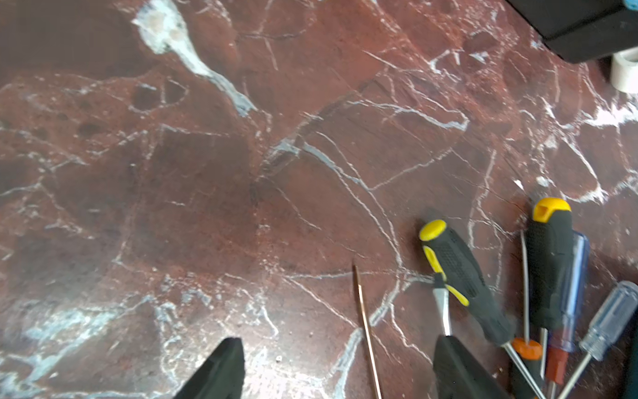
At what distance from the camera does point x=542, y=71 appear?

I'd estimate 9.1 in.

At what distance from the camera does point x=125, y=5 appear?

I'd estimate 5.7 in.

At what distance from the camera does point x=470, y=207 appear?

I'd estimate 8.3 in.

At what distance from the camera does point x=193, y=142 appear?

I'd estimate 6.1 in.

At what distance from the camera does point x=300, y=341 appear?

I'd estimate 6.9 in.

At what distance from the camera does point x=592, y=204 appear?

I'd estimate 10.0 in.

